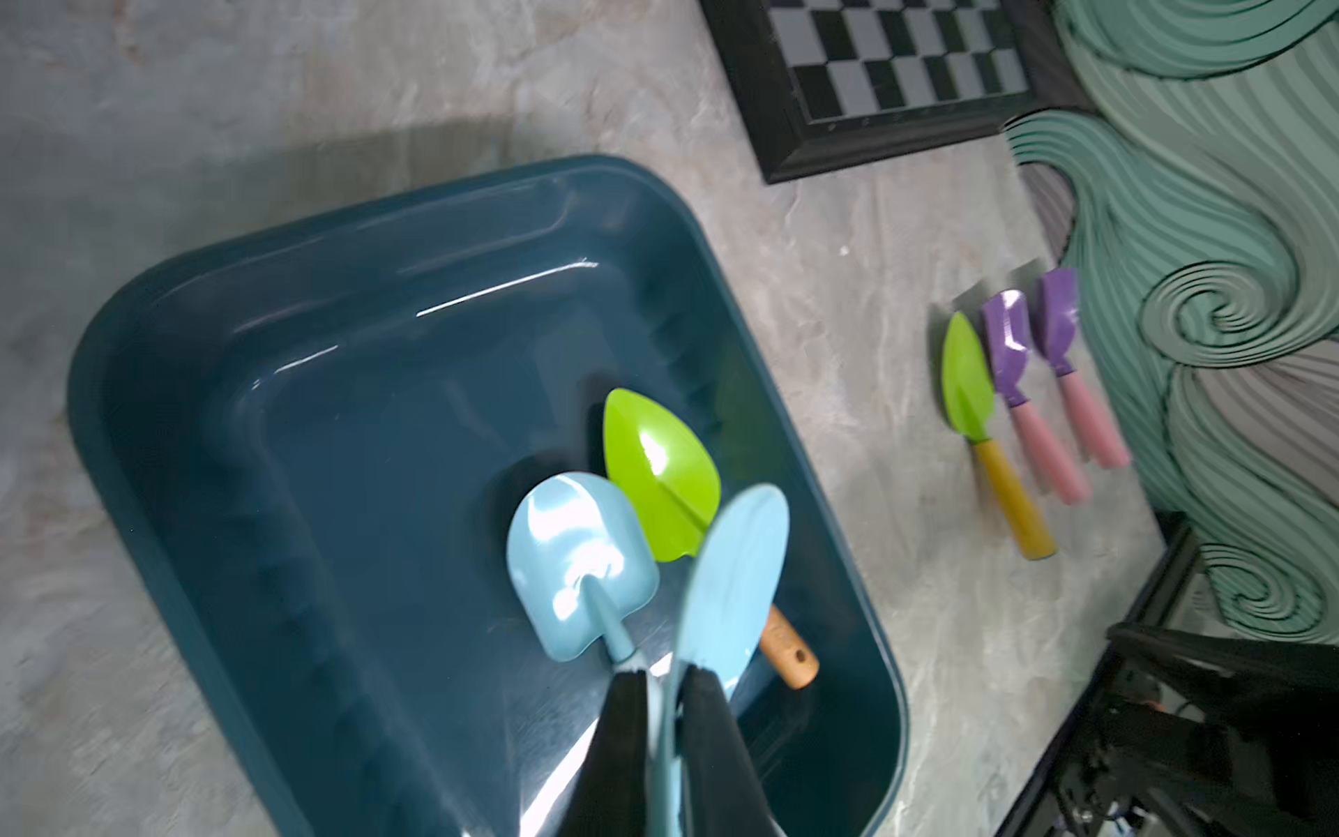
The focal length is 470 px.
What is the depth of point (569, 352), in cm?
27.3
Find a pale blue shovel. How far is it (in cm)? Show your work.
Pixel: (583, 570)
Endpoints: (520, 597), (648, 546)
Apparent size = √((648 - 520)² + (597 - 546)²) = 138 px
True size ≈ 7.1 cm
Distance = focal length · true size / apparent size = 470 · 7.1 / 138 = 24.2 cm
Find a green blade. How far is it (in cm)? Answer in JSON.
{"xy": [969, 390], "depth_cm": 42.2}
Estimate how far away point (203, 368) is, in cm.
19.4
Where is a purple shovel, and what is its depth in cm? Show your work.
Pixel: (1006, 309)
Endpoints: (994, 296), (1067, 504)
Apparent size = √((1067 - 994)² + (504 - 296)²) = 220 px
True size ≈ 19.8 cm
Distance = focal length · true size / apparent size = 470 · 19.8 / 220 = 42.3 cm
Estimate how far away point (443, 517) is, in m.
0.236
